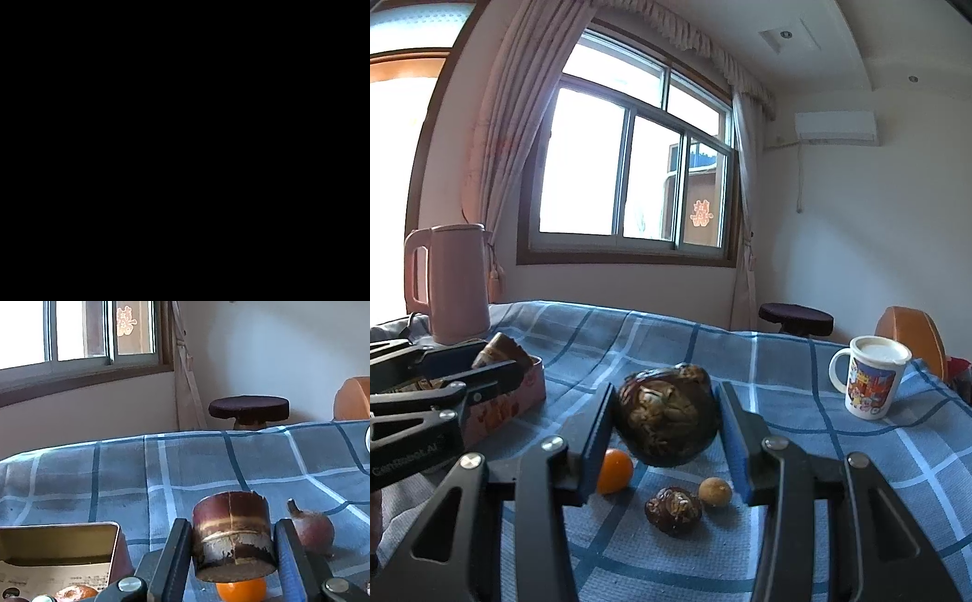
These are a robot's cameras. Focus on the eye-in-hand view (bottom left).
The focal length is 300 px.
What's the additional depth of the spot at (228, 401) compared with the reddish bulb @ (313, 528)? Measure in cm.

209 cm

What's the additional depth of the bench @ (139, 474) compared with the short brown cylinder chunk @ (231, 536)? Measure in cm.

32 cm

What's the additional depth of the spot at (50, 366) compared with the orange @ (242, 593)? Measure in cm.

119 cm

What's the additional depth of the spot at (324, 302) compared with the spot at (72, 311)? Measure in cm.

53 cm

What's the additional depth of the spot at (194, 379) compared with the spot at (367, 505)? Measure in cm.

241 cm

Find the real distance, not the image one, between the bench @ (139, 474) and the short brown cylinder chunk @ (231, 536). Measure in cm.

33 cm

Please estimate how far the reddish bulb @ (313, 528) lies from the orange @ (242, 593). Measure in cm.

9 cm

